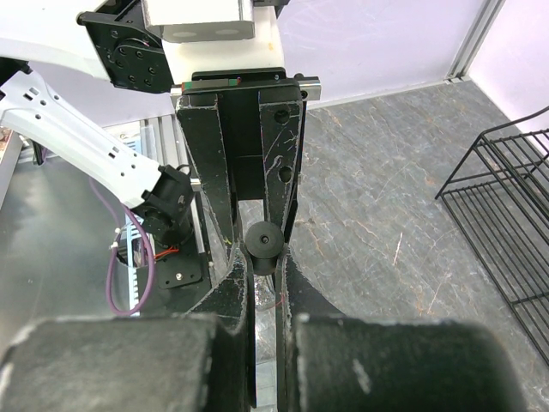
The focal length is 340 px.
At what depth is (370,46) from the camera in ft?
2.49

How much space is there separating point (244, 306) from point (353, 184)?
0.59 metres

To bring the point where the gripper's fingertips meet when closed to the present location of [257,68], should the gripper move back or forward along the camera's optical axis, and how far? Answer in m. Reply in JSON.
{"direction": "forward", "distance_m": 0.029}

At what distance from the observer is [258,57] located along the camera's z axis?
17.4cm

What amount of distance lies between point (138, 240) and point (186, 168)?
159 millimetres

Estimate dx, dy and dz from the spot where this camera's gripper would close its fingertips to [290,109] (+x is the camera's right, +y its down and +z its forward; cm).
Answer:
(1.1, -6.9, 1.9)

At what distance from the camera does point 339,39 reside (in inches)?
28.46

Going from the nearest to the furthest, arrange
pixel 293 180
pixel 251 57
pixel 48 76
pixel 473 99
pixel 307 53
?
pixel 251 57 < pixel 293 180 < pixel 48 76 < pixel 307 53 < pixel 473 99

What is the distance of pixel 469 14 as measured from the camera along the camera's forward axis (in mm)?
755

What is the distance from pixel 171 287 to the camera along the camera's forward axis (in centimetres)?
53.1

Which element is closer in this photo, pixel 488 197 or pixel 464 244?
pixel 464 244

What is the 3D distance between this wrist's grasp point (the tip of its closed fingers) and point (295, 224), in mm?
455

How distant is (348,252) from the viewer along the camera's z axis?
57.1 cm

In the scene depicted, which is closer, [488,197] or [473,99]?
[488,197]

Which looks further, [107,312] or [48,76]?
[48,76]

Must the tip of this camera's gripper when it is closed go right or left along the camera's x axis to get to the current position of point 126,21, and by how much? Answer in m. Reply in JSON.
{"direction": "left", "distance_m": 0.102}

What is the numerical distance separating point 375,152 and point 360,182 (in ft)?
0.29

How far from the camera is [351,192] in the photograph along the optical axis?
64.1 centimetres

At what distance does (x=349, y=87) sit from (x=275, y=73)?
72.7 cm

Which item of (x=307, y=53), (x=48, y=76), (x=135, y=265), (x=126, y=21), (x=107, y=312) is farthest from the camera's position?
(x=307, y=53)

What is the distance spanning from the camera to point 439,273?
0.55 meters

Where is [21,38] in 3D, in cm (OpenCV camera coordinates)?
(-20.5, -13.8, 27.2)

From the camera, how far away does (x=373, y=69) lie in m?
0.82

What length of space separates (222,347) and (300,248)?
1.762 feet

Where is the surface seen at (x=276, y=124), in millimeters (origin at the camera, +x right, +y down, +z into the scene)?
(2, -42, 173)

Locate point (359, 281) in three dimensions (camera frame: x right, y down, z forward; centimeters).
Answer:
(14.1, 12.0, 54.3)

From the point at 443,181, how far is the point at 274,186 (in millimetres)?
573
